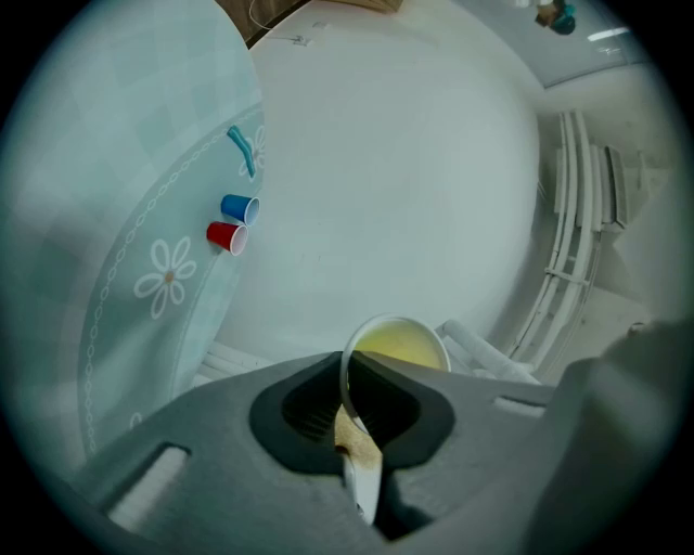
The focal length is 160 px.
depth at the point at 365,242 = 81.0 centimeters
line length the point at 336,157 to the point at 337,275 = 58.4 centimeters
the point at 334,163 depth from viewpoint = 68.9 centimeters
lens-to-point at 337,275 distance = 83.1 centimeters
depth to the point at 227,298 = 51.8 centimeters
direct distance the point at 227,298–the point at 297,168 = 63.6 centimeters
